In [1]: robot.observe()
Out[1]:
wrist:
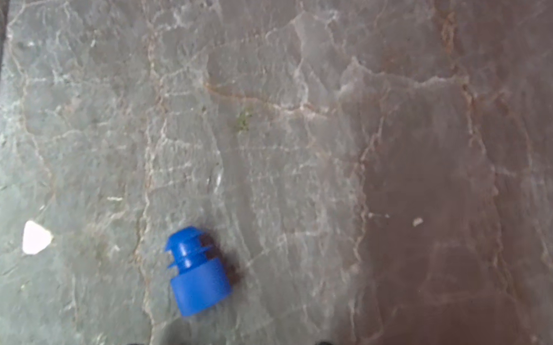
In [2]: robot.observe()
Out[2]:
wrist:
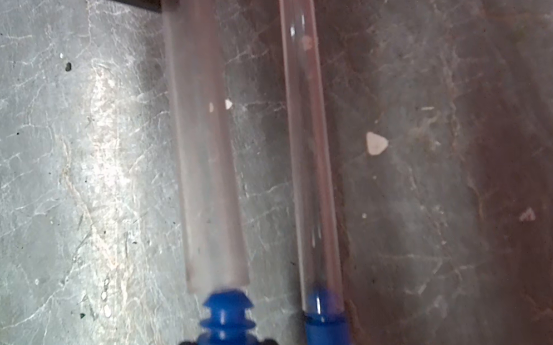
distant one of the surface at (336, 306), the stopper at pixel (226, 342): The surface at (336, 306).
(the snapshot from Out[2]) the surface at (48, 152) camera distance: 15.7 cm.
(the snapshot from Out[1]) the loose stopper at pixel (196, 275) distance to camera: 10.3 cm.
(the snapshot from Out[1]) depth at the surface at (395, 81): 14.0 cm.
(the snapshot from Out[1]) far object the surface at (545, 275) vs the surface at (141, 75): The surface at (545, 275).
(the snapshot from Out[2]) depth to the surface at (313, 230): 15.6 cm.
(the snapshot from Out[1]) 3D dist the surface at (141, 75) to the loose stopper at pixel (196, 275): 6.1 cm.
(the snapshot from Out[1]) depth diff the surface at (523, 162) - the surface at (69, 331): 4.9 cm.
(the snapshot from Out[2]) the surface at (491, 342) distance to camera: 15.3 cm.
